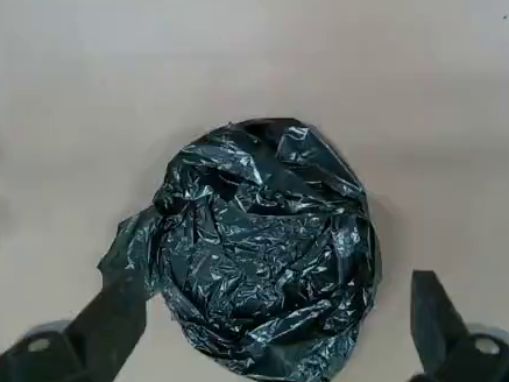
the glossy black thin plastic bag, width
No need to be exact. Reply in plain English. Maybe 329mm.
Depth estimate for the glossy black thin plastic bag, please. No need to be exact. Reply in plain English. Estimated at 634mm.
